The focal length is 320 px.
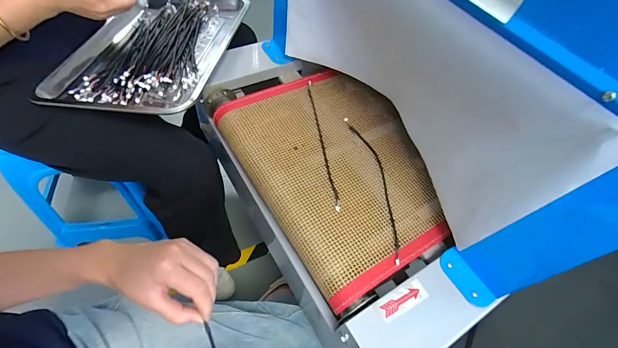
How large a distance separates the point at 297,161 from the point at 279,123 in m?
0.088

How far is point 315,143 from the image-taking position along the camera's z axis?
0.544 m

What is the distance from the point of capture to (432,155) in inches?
18.31

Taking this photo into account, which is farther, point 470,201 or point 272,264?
point 272,264

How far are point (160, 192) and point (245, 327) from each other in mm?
299

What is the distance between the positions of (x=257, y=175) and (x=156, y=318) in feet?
0.810

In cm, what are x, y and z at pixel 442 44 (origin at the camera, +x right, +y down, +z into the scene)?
(15.0, -14.5, 35.7)

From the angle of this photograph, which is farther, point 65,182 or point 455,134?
point 65,182

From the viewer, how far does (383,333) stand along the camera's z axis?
375 millimetres

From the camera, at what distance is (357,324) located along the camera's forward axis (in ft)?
1.236

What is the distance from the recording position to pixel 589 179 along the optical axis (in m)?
0.268

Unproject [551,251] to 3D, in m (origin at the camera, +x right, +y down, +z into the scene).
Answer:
(0.255, 0.081, 0.334)

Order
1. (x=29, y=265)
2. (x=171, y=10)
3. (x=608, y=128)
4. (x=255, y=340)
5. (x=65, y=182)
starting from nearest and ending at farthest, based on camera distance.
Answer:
(x=608, y=128) → (x=29, y=265) → (x=255, y=340) → (x=171, y=10) → (x=65, y=182)

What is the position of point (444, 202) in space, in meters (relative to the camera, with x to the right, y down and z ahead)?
(0.194, 0.041, 0.453)

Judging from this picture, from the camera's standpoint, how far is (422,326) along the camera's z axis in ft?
1.266

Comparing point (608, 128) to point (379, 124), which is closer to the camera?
point (608, 128)

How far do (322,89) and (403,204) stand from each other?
27.7cm

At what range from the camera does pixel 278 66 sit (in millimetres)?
625

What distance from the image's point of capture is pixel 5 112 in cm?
53.5

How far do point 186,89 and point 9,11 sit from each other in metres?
0.256

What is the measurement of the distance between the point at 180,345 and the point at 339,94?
49.1 cm

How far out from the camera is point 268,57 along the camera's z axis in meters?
0.650

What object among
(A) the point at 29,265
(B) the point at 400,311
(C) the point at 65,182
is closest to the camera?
(A) the point at 29,265
